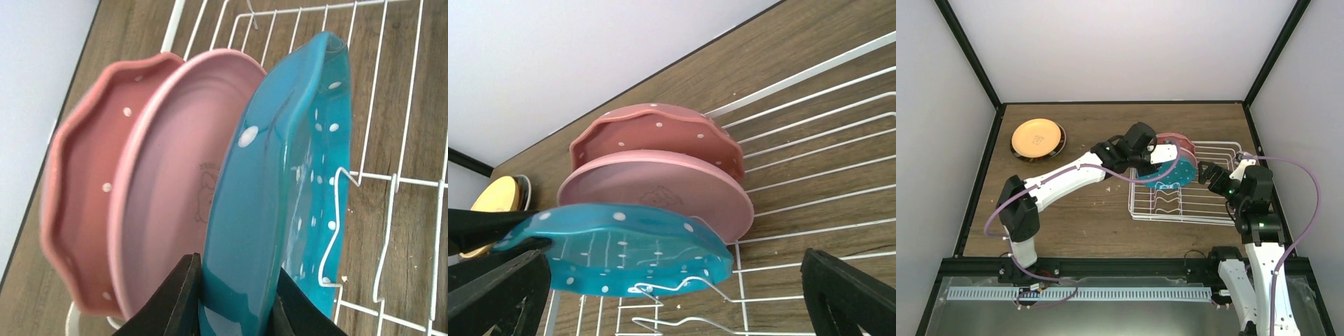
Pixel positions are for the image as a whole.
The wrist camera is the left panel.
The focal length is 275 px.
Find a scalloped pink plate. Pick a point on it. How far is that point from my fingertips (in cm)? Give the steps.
Where the fingertips would meet: at (228, 270), depth ≈ 9.5 cm
Scalloped pink plate: at (77, 182), depth ≈ 15.1 cm
Forward = object depth - fingertip depth = 15.1 - 9.5 = 5.6 cm
Right of the fingertips ≈ -8.3 cm
Down from the fingertips ≈ -2.8 cm
Total distance = sqrt(forward^2 + right^2 + down^2) = sqrt(5.6^2 + (-8.3)^2 + (-2.8)^2) = 10.4 cm
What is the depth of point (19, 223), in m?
0.46
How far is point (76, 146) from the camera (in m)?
0.15
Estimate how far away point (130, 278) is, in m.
0.12
